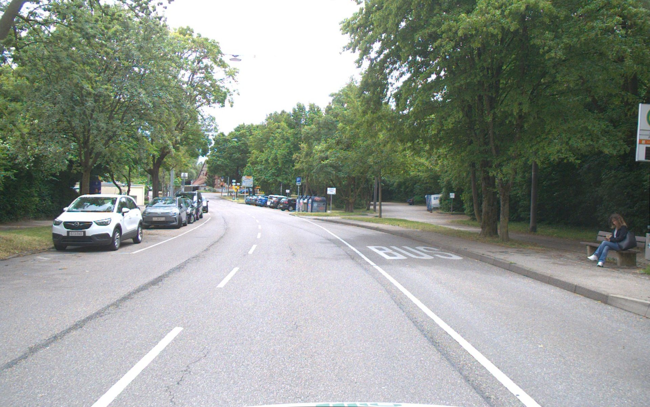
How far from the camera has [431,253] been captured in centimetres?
1632

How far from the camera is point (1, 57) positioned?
491 inches

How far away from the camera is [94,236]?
15273 millimetres

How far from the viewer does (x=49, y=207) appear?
28.0m

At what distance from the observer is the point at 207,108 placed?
4290cm

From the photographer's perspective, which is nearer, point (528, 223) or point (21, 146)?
point (21, 146)

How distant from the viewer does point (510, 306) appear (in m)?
8.12

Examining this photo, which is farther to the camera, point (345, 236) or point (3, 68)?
point (345, 236)

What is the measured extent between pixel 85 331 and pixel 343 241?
14.4m

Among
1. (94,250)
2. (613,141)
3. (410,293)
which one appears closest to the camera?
(410,293)

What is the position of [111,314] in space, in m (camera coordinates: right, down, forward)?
(-2.93, 1.46, 7.33)

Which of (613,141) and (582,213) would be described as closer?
(613,141)

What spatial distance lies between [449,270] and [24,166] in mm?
19472

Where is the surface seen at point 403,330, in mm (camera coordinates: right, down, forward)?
(882, 1489, 6591)

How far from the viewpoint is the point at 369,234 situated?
24.3m

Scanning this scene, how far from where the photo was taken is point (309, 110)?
72687 mm

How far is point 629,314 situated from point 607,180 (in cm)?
2056

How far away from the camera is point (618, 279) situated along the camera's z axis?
10160 mm

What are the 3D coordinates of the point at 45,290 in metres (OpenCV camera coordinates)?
(-4.83, 1.46, 9.28)

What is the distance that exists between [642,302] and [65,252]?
46.8 feet

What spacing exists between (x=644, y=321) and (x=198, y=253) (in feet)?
37.7

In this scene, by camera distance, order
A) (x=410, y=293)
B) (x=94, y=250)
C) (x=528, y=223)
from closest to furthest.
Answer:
(x=410, y=293) → (x=94, y=250) → (x=528, y=223)

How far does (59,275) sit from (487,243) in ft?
44.4
